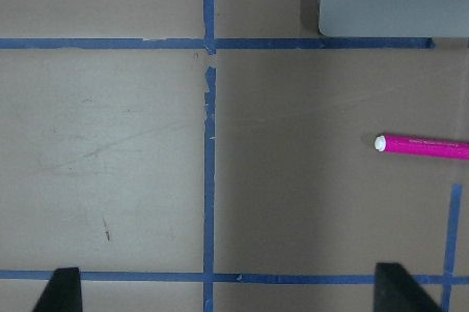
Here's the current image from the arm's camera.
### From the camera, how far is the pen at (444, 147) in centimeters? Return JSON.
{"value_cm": 45.0}

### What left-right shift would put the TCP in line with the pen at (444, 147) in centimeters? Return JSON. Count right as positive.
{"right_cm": 22.9}

